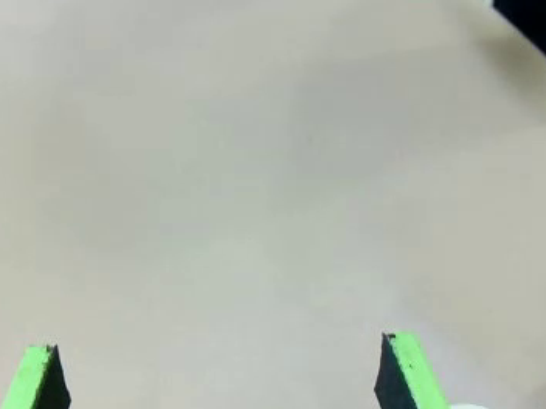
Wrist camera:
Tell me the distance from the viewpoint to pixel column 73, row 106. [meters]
around 0.427 m
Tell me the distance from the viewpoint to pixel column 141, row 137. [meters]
around 0.407 m
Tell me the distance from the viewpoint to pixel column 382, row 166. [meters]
around 0.382 m
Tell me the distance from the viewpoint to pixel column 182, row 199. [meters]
around 0.381 m
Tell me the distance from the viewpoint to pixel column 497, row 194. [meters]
around 0.366 m
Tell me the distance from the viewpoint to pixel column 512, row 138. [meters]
around 0.385 m
